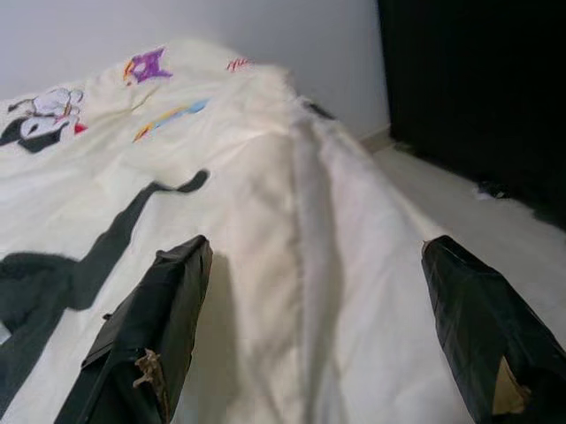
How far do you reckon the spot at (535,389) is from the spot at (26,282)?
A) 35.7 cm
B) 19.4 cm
B

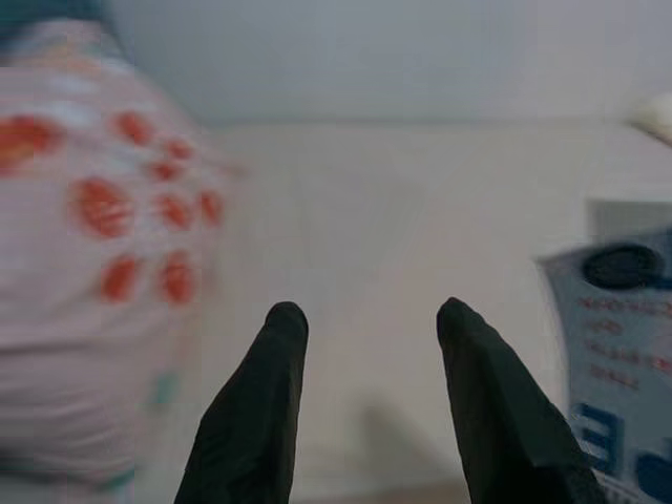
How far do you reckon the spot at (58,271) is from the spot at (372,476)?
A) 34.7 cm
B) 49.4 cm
A

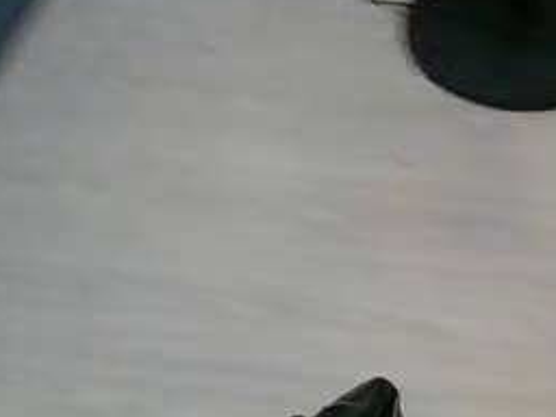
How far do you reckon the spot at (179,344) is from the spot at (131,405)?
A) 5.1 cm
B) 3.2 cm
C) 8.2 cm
C

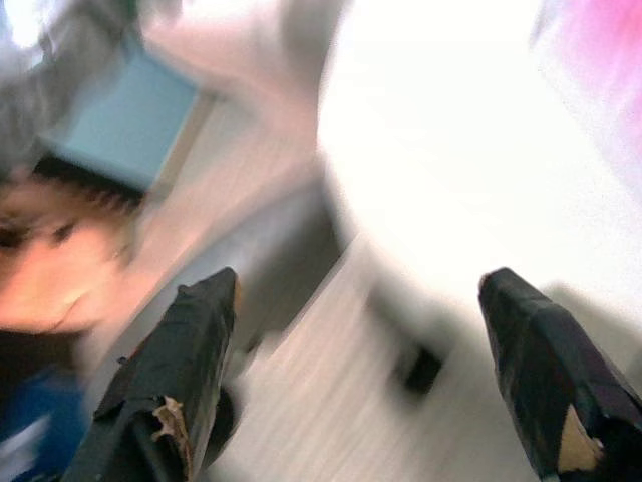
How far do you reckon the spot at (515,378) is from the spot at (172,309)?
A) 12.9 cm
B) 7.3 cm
B

